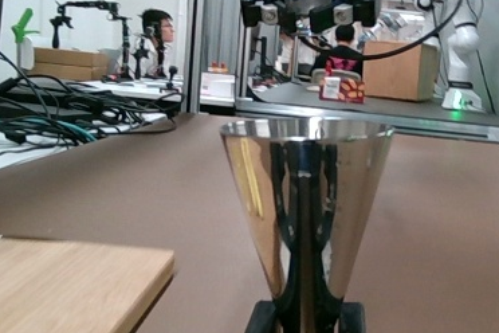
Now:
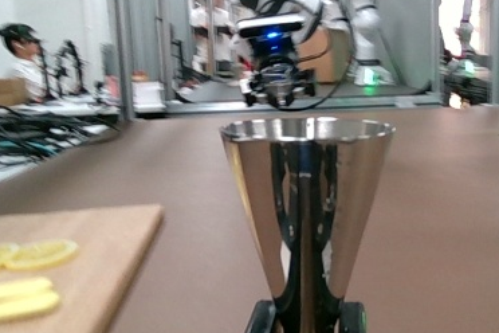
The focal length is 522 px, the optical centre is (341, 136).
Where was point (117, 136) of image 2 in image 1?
[170, 128]
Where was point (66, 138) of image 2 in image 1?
[115, 123]
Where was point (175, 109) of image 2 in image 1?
[244, 106]
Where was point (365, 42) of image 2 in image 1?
[458, 62]
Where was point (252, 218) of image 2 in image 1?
moved
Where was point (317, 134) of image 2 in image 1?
moved
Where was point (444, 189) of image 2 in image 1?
out of view
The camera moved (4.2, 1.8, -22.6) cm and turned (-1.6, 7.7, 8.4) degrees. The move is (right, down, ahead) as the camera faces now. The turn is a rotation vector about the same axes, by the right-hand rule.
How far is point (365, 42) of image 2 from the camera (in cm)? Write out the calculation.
Match in image 1: (458, 62)
Lens distortion: small
Corrected for the turn = (458, 62) rotated by (1.6, -7.7, -8.4) degrees = (374, 38)
Shift in x = 374 - 365 = 9 px, too small to triangulate
Estimated depth ≈ 291.9 cm
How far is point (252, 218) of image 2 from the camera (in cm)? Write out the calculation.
Match in image 1: it moved, so can't triangulate
Estimated depth ≈ 12.5 cm
